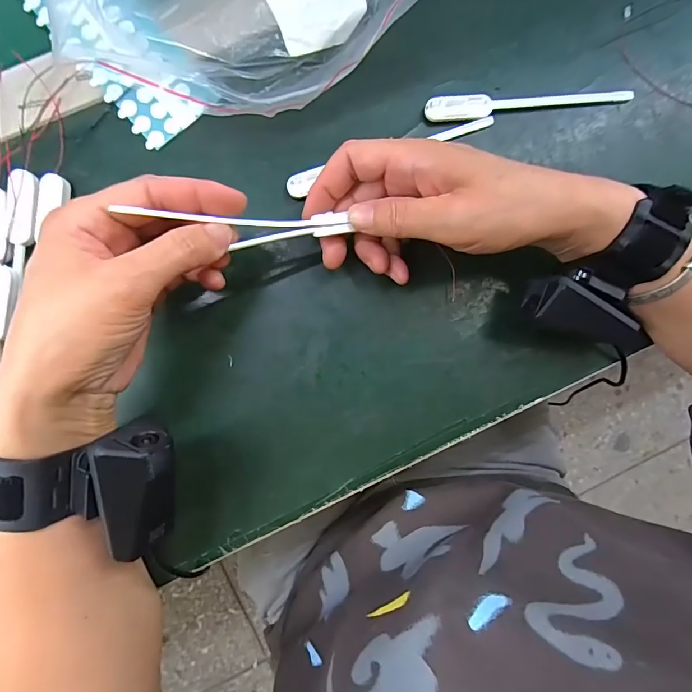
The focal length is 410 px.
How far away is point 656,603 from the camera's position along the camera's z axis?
200mm

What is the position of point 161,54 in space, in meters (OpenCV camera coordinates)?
(-0.119, -0.189, 0.266)

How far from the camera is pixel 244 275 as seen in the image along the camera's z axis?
27.4 centimetres

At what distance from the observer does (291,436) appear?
272mm

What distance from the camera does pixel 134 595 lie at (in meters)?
0.24

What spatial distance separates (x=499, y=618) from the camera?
0.752 ft

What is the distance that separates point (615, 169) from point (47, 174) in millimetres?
376

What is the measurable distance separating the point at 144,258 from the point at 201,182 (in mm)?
48

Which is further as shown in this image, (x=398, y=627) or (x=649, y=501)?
(x=649, y=501)

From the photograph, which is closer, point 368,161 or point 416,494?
point 368,161

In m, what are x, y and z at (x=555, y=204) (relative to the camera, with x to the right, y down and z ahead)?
(0.106, -0.072, 0.208)

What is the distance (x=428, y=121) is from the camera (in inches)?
10.94

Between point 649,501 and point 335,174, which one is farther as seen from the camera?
point 649,501

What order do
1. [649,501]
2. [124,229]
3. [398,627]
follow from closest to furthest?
[124,229], [398,627], [649,501]

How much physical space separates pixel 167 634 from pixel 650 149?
1240mm

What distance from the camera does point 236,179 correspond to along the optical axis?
268mm

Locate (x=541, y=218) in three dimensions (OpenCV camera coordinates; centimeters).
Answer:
(10.0, -6.5, 21.0)

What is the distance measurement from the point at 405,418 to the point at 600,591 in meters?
0.14

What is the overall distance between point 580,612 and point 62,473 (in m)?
0.27

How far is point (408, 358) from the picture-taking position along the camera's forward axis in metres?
0.27

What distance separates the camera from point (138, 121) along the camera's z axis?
0.27 meters

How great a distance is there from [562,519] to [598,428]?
91.7 cm

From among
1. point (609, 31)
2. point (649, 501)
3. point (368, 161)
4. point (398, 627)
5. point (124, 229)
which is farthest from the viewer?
point (649, 501)
